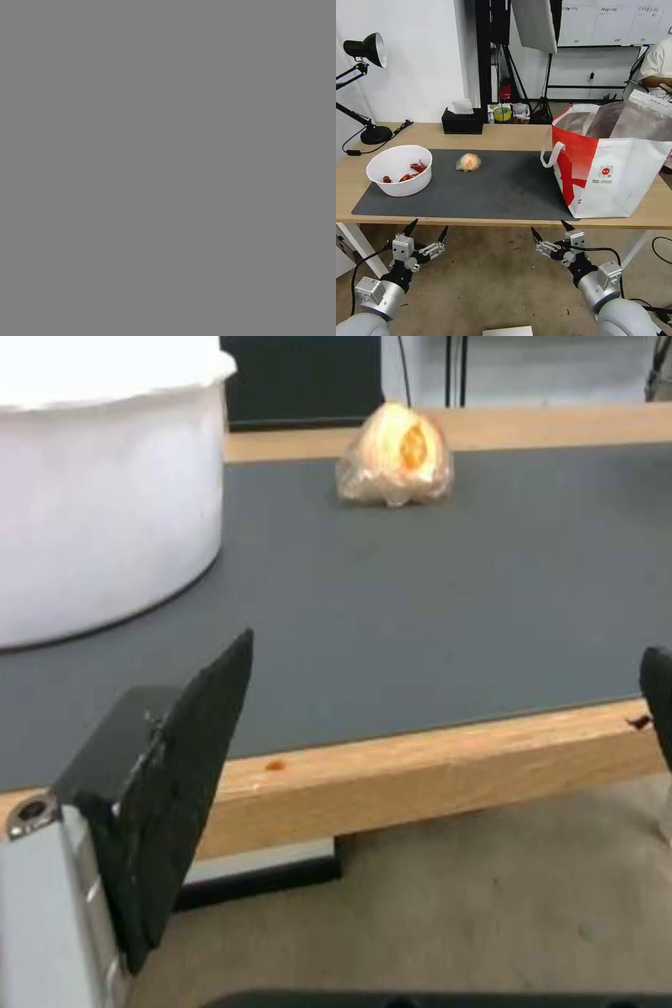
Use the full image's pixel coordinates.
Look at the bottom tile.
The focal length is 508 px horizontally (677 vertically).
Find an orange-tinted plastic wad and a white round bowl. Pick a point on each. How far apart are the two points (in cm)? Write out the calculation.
Orange-tinted plastic wad: at (396, 455), depth ≈ 42.2 cm
White round bowl: at (52, 495), depth ≈ 24.2 cm
Difference across the image ≈ 17.7 cm
Depth difference = 42.2 - 24.2 = 18.0 cm
Total distance = √(difference across the image² + depth difference²) = √(17.7² + 18.0²) = 25.2 cm
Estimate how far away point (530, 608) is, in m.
0.312
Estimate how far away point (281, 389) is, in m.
0.663
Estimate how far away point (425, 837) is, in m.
1.256
